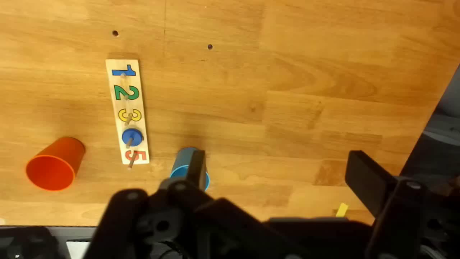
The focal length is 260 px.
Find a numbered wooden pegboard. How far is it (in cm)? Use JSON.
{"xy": [123, 73], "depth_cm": 46.9}
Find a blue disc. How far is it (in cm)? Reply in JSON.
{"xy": [131, 133], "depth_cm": 51.2}
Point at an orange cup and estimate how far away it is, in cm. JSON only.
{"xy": [51, 167], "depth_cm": 49.6}
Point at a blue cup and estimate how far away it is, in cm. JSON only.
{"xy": [184, 154], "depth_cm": 53.8}
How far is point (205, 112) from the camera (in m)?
0.53
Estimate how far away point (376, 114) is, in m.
0.57
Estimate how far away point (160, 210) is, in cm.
10.8
